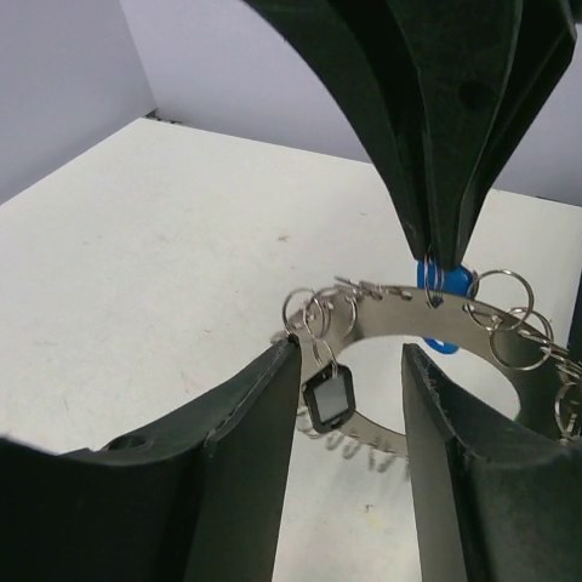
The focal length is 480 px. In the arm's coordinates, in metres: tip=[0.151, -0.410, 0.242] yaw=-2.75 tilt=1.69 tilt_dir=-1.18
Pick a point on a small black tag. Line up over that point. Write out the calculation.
Small black tag: pixel (330, 394)
Where the gripper would land: (347, 351)
Error right in the picture ~ -0.010 m
Error up in the picture ~ 0.020 m, ignoring height (the point only appears below the landing spot because of the viewpoint)
Picture right, in the arm's axes = (cos(yaw), sin(yaw)) = (cos(-2.75), sin(-2.75)) = (-0.924, -0.382)
Picture up, in the arm's axes = (-sin(yaw), cos(yaw)) = (0.382, -0.924)
Move = error right * picture right + error up * picture up = -0.010 * (-0.924, -0.382) + 0.020 * (0.382, -0.924) = (0.017, -0.015) m
Target = tip + move = (0.151, -0.410) + (0.017, -0.015) = (0.168, -0.425) m
Length of the move = sqrt(0.017**2 + (-0.015)**2) = 0.023 m
Lined up to begin with (within 0.02 m)? 0.023 >= 0.02, so no
